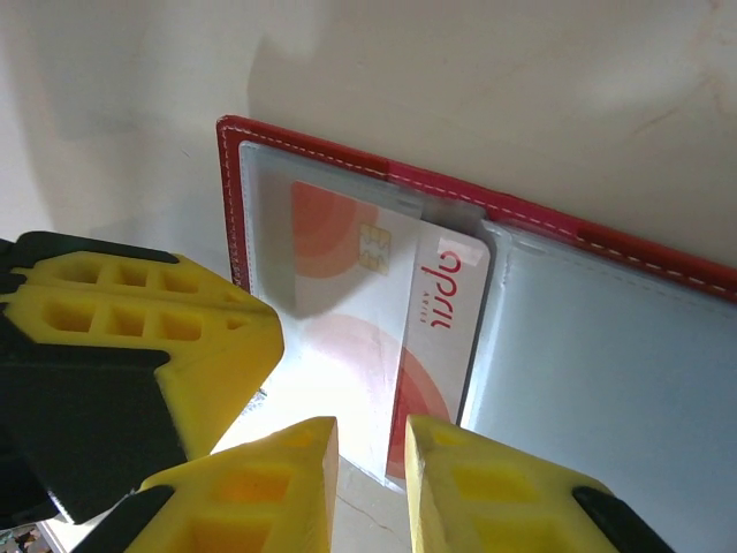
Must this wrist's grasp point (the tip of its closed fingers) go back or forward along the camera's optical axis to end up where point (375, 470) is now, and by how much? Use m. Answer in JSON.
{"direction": "forward", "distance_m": 0.049}

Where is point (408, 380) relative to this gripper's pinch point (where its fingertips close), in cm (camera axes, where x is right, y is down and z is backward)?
(0.9, -0.7, -2.1)

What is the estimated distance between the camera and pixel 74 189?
9.50 inches

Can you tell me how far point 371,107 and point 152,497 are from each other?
8.5 centimetres

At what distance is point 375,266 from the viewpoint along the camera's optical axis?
10.8 centimetres

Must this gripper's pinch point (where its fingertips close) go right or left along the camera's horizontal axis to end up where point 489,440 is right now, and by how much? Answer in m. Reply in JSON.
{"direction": "right", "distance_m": 0.020}

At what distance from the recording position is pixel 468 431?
0.08 metres

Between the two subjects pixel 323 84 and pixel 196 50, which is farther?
pixel 196 50

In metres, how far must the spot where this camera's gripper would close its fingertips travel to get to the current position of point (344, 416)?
0.05

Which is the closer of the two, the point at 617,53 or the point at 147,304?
the point at 617,53

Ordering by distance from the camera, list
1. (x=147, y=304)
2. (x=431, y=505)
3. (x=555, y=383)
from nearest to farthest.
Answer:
(x=431, y=505)
(x=555, y=383)
(x=147, y=304)

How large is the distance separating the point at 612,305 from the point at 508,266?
0.062ft

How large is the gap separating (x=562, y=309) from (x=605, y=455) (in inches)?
1.22

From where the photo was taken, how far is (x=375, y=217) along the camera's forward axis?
0.10 metres

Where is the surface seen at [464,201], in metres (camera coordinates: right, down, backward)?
(0.020, -0.016, -0.094)

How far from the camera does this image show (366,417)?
134 millimetres

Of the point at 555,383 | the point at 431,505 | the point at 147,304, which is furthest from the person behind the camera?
the point at 147,304

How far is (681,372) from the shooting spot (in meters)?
0.07

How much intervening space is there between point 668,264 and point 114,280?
127mm

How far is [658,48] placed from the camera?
0.07 meters

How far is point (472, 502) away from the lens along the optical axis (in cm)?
6.0

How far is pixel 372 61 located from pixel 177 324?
0.260 ft

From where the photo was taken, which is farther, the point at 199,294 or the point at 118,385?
the point at 199,294

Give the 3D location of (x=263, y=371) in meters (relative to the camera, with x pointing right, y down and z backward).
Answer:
(-0.029, 0.027, -0.127)

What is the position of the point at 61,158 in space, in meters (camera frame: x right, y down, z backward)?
(-0.160, -0.062, -0.236)

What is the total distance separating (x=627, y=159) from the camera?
0.241 ft
